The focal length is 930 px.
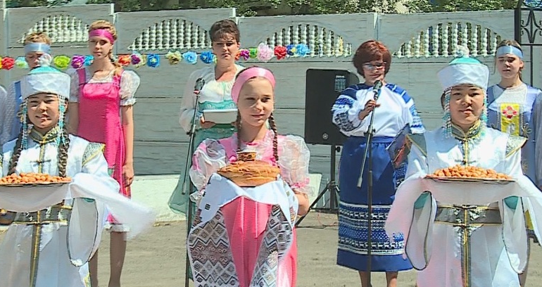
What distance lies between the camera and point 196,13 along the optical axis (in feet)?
45.1

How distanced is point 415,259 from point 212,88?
2443 millimetres

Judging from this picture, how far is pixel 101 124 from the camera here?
6.61m

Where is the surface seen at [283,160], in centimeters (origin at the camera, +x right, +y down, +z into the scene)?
(6, 8, 427)

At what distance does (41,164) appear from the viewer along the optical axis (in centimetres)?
449

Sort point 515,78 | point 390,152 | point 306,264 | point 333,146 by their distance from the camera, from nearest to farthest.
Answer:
point 390,152 < point 515,78 < point 306,264 < point 333,146

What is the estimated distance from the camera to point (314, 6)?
63.9 feet

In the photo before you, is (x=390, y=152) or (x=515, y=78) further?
(x=515, y=78)

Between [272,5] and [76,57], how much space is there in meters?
9.90

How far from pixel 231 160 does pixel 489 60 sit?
28.3 ft

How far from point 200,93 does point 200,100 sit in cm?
5

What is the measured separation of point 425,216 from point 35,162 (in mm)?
1892

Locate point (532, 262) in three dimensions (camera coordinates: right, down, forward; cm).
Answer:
(256, 116, 909)

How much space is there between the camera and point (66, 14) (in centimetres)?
1446

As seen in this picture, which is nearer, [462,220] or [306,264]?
[462,220]

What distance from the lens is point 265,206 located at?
407 centimetres

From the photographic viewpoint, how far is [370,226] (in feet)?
20.5

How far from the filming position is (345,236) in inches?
255

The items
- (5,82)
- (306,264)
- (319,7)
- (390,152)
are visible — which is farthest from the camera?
(319,7)

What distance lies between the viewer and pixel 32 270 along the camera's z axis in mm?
4359

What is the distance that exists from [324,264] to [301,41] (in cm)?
515

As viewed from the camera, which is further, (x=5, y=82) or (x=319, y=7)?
(x=319, y=7)

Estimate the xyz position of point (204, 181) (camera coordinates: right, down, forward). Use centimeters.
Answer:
(-31, 18, 425)
